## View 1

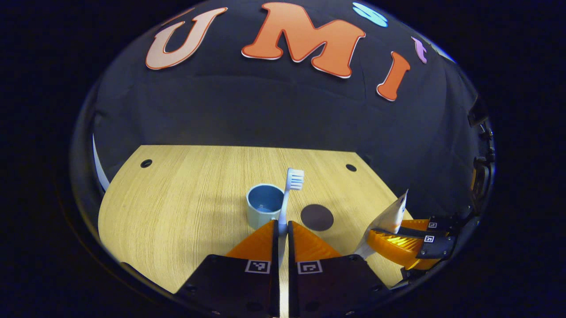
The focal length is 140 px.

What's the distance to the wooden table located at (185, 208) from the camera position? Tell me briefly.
About 0.279 meters from the camera.
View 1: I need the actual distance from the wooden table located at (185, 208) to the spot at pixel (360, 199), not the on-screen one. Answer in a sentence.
It comes to 0.516 meters.
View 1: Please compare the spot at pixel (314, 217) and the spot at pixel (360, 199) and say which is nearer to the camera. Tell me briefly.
Closer: the spot at pixel (314, 217)
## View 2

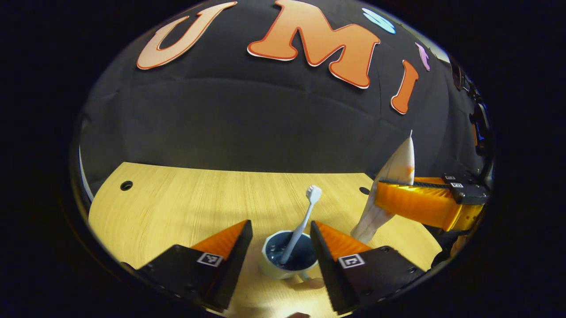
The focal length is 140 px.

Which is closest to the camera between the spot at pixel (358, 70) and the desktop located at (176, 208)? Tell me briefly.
The desktop located at (176, 208), I think.
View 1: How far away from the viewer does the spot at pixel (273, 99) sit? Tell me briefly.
About 0.431 meters.
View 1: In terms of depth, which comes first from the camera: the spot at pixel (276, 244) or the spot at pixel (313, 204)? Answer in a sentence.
Pretty sure it's the spot at pixel (276, 244).
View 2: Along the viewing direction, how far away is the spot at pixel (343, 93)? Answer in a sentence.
The camera is 0.350 meters from the spot at pixel (343, 93).
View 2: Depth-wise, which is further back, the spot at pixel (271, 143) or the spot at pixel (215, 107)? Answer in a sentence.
The spot at pixel (271, 143) is farther.
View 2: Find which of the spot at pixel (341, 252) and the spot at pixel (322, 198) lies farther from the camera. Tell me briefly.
Farther: the spot at pixel (322, 198)
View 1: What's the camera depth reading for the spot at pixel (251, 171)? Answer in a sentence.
It's 0.454 meters away.
